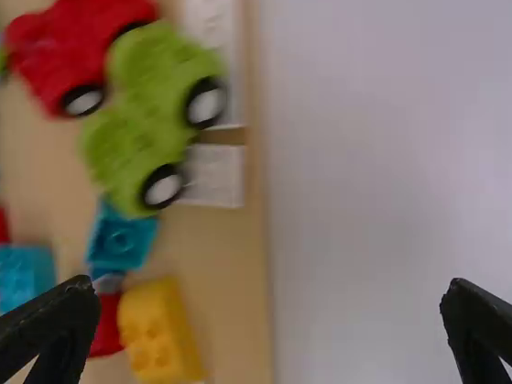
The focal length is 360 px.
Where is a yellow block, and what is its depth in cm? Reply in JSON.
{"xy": [159, 332], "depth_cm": 19.6}
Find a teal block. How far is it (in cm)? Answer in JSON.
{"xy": [120, 235], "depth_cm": 20.3}
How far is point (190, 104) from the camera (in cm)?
16.9
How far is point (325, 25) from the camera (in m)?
0.180
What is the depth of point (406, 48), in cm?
17.0
